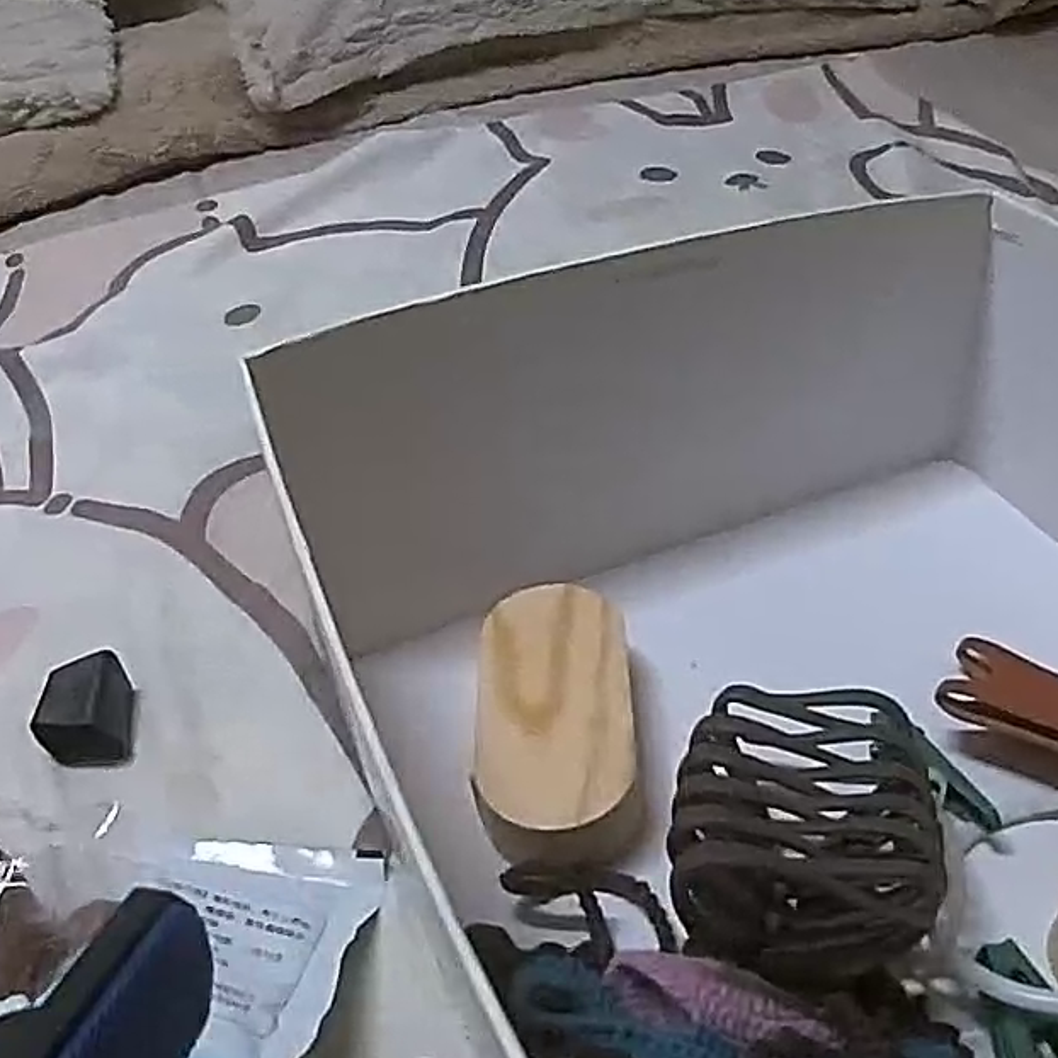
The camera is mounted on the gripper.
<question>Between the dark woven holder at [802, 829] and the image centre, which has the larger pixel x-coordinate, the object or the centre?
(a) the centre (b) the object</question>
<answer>(b)</answer>
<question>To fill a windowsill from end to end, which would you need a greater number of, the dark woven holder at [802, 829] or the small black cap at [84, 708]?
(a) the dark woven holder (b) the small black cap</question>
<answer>(b)</answer>
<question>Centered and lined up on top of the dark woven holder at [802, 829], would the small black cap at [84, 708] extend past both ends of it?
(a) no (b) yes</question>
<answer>(a)</answer>
